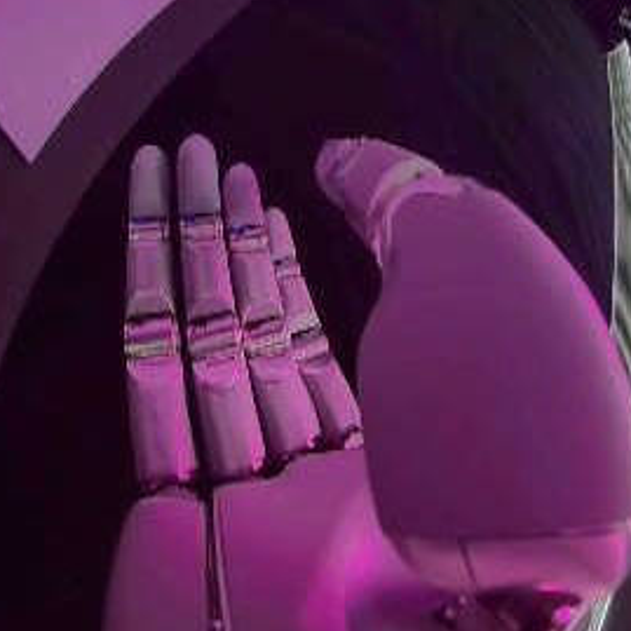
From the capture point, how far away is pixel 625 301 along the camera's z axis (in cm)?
136.3

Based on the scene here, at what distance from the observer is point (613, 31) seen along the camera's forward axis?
4.710 ft

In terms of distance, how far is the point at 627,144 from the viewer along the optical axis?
1.415 metres

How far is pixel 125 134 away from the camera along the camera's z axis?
0.248 metres
